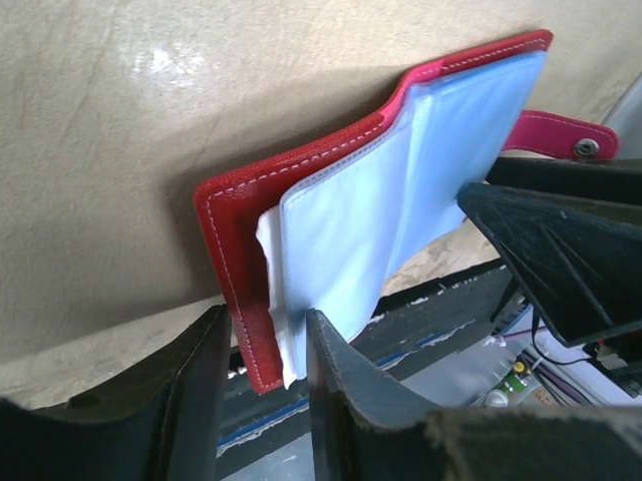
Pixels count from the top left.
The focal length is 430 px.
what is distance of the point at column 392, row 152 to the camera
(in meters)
0.136 m

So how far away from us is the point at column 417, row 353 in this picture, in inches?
13.8 in

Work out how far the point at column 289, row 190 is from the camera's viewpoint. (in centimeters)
11.2 cm

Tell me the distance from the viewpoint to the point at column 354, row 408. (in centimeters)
6.6 cm

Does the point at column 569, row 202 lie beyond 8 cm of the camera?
yes

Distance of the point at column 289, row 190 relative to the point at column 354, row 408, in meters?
0.061 m

